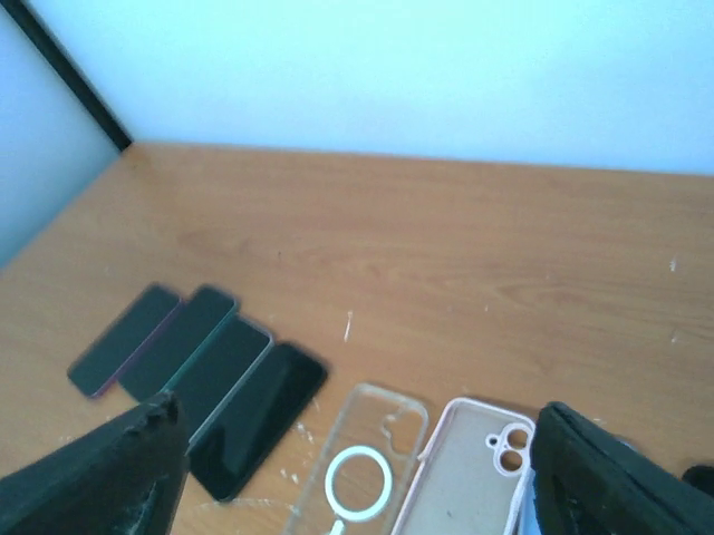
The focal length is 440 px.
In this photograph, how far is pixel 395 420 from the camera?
1.235ft

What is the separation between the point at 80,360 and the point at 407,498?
16.30 inches

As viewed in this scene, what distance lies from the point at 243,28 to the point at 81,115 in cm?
47.2

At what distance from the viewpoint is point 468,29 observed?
0.441 metres

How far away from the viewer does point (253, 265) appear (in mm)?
545

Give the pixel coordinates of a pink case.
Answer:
[469,468]

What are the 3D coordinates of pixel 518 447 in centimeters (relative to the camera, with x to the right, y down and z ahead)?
(3.3, 3.7, 8.8)

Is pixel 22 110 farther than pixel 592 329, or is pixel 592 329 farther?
pixel 22 110

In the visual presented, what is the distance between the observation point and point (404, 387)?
1.290ft

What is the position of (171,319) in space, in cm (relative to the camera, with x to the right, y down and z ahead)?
(-21.9, 6.4, 51.3)

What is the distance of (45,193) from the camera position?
79.5 centimetres

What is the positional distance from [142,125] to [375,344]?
0.686 metres

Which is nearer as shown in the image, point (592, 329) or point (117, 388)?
point (592, 329)

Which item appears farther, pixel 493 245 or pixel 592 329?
pixel 493 245

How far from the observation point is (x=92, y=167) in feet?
2.824

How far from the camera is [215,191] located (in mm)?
673

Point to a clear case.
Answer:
[363, 463]

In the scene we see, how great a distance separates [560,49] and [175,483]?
1.582 feet

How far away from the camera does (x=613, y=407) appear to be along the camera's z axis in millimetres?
337
